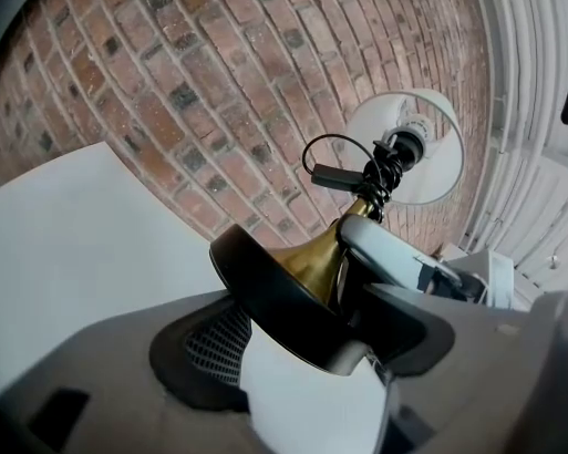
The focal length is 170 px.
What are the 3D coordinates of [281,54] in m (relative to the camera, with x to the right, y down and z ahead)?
(-0.017, -0.319, 0.219)

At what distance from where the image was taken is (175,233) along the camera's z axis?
1.022 feet

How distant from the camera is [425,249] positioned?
1038 mm

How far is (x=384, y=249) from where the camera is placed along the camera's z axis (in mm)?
103

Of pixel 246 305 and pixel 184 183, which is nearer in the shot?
pixel 246 305

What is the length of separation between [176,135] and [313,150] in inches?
11.21

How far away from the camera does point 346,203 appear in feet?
1.565

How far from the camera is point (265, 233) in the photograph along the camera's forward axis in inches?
17.44

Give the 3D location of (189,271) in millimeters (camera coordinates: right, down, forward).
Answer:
(-172, 83, 291)

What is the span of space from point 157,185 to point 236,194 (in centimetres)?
16.4

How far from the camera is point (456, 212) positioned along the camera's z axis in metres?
0.969

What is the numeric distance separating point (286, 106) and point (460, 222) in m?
2.023

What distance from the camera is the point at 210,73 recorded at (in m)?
0.214

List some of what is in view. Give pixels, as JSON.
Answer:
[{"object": "shade", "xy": [433, 153]}]

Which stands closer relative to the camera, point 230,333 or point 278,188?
point 230,333

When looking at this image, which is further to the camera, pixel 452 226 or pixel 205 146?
pixel 452 226

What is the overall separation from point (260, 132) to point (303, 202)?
20.2cm

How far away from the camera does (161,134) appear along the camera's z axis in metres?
0.247
